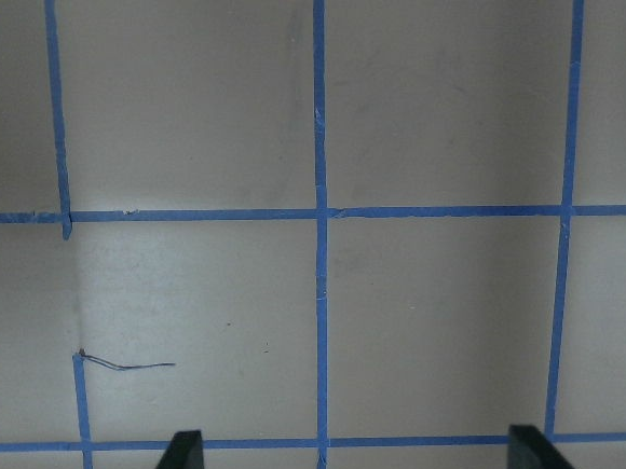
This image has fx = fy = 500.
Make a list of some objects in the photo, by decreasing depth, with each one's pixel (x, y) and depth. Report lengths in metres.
- blue tape strip: [467, 440]; 0.529 m
- blue tape strip: [262, 443]; 0.526 m

